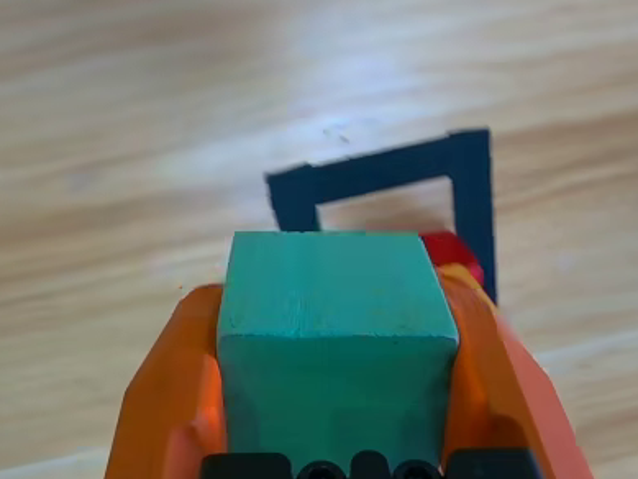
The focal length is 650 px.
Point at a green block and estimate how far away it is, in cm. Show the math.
Position in the image: (337, 323)
Endpoints: (218, 352), (456, 352)
Size in pixels = 456 − 218 = 238 px
Real size ≈ 4.1 cm
Distance = focal length × real size ÷ size in pixels = 650 × 4.1 ÷ 238 = 11.2 cm
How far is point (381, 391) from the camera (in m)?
0.115
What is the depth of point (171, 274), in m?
0.305
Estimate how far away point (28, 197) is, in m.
0.282
